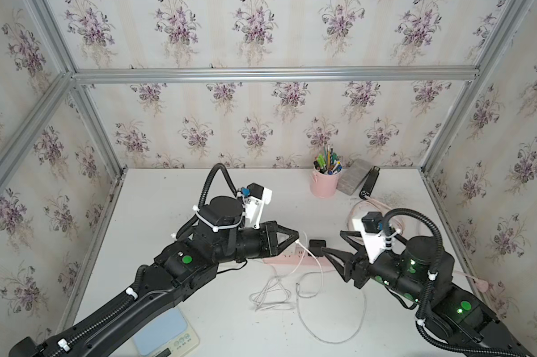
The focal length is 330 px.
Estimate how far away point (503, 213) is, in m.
0.905
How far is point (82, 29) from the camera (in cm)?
87.0
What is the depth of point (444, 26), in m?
0.891
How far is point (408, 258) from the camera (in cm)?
51.9
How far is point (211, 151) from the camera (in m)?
1.202
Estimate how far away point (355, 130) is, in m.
1.144
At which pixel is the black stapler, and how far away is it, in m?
(372, 176), 1.188 m
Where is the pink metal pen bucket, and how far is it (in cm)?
(323, 185), 111.4 cm
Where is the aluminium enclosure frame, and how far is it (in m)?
(73, 79), 0.931 m
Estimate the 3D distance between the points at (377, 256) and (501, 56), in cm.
74.1
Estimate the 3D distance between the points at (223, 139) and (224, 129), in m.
0.039
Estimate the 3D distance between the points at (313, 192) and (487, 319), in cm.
70.5
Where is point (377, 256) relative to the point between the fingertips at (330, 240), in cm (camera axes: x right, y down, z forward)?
7.0, 2.0, -8.3
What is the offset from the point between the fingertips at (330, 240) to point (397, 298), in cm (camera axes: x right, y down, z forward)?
10.8, 9.8, -8.1
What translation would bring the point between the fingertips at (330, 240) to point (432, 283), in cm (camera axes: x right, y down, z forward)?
12.5, 4.7, -17.4
